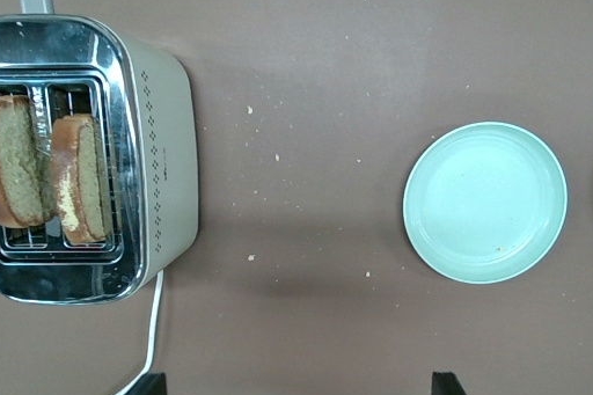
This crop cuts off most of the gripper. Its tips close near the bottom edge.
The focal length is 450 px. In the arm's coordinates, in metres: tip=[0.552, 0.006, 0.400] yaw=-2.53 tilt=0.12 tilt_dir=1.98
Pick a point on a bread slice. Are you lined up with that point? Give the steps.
Bread slice: at (15, 195)
Spot straight below the gripper: (329, 195)
Offset right in the image ~ -0.238 m
Offset up in the image ~ 0.041 m
Image right, in the arm's axes = (cos(yaw), sin(yaw)) = (cos(-2.53), sin(-2.53)) = (-0.819, -0.574)
Image up, in the arm's axes = (-sin(yaw), cos(yaw)) = (0.574, -0.819)
Move = offset right * image right + offset up * image up = -0.238 * (-0.819, -0.574) + 0.041 * (0.574, -0.819) = (0.218, 0.103) m
New position = tip + move = (0.552, 0.006) + (0.218, 0.103) = (0.770, 0.109) m
Distance to move = sqrt(0.218**2 + 0.103**2) = 0.241 m
Lined up (within 0.02 m)? 0.241 >= 0.02, so no
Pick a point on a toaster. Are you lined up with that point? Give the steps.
Toaster: at (74, 65)
Spot straight below the gripper: (329, 195)
Offset right in the image ~ -0.198 m
Offset up in the image ~ 0.141 m
Image right, in the arm's axes = (cos(yaw), sin(yaw)) = (cos(-2.53), sin(-2.53)) = (-0.819, -0.574)
Image up, in the arm's axes = (-sin(yaw), cos(yaw)) = (0.574, -0.819)
Move = offset right * image right + offset up * image up = -0.198 * (-0.819, -0.574) + 0.141 * (0.574, -0.819) = (0.243, -0.002) m
New position = tip + move = (0.552, 0.006) + (0.243, -0.002) = (0.795, 0.004) m
Distance to move = sqrt(0.243**2 + (-0.002)**2) = 0.243 m
Lined up (within 0.02 m)? 0.243 >= 0.02, so no
